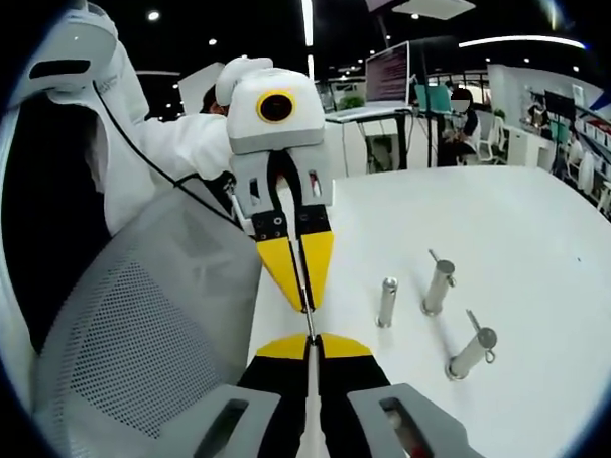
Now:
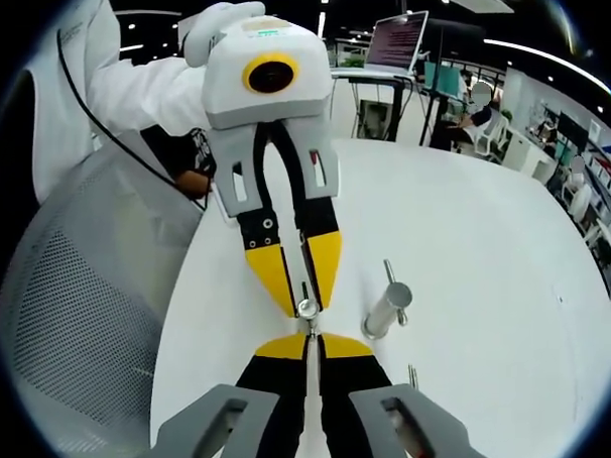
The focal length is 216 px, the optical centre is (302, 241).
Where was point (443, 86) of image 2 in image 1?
[436, 105]
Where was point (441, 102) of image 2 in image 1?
[438, 121]
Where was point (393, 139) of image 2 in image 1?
[404, 168]
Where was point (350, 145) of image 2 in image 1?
[373, 180]
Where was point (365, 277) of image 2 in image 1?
[414, 276]
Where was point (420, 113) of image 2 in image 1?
[423, 137]
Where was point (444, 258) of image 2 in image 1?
[470, 251]
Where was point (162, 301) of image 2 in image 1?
[240, 326]
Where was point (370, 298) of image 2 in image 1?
[422, 289]
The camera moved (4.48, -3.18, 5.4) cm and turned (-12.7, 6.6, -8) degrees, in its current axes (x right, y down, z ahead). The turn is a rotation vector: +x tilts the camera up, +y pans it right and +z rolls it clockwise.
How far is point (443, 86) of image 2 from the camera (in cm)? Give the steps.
Same point in image 1: (436, 105)
Lens distortion: too large to triangulate
Estimated depth ≈ 104.1 cm
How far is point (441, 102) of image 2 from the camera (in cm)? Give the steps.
Same point in image 1: (438, 121)
Lens distortion: too large to triangulate
Estimated depth ≈ 138.7 cm
